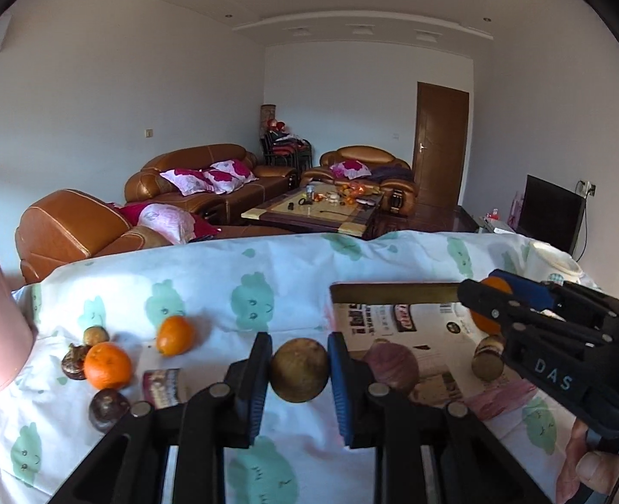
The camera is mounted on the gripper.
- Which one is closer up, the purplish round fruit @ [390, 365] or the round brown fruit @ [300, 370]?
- The round brown fruit.
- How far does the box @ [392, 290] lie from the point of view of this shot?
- Around 10.4 inches.
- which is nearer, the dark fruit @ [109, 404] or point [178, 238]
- The dark fruit @ [109, 404].
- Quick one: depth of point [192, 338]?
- Around 8.6 inches.
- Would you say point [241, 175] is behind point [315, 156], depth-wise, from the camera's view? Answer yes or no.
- No.
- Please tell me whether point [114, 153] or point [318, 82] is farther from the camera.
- Point [318, 82].
